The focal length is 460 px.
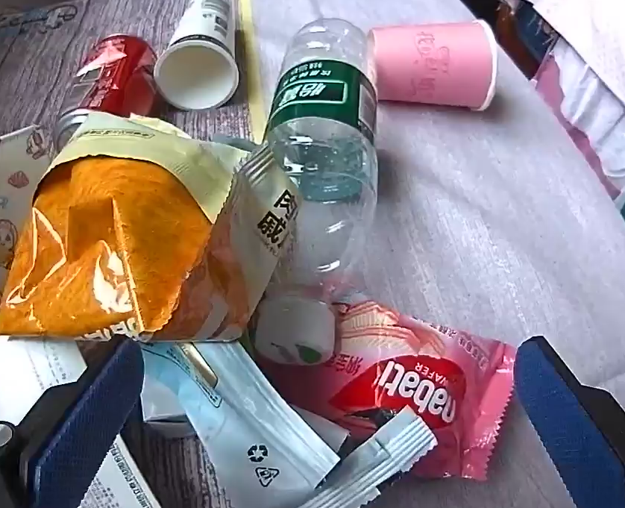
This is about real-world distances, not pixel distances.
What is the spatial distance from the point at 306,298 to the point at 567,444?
12.2 centimetres

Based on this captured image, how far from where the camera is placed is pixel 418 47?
285 millimetres

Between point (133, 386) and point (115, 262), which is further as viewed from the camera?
point (115, 262)

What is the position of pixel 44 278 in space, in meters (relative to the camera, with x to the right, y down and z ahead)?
(-0.097, 0.011, 0.146)

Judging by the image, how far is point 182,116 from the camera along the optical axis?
311mm

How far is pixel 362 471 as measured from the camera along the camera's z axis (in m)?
0.130

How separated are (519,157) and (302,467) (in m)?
0.284

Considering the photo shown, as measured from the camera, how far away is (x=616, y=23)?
501 millimetres

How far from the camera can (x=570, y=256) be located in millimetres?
267

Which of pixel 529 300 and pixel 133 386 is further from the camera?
pixel 529 300

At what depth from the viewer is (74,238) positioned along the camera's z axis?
0.142 meters

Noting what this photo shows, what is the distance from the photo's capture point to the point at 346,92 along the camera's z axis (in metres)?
0.235

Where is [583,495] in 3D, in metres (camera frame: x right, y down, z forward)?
(0.053, 0.049, 0.070)

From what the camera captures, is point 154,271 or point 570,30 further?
point 570,30

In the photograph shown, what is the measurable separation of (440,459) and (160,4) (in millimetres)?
459

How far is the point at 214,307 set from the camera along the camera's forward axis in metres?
0.122

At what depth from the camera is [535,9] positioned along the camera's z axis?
64.1 centimetres

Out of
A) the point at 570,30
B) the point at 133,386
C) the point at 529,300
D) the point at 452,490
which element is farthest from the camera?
the point at 570,30

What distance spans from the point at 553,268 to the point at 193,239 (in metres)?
0.230

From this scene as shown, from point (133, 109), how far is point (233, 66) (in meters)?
0.074

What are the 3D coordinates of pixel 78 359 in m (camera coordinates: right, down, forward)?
(-0.091, 0.042, 0.159)

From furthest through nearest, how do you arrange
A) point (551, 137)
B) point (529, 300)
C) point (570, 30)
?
point (570, 30)
point (551, 137)
point (529, 300)

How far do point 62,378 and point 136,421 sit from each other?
54 millimetres
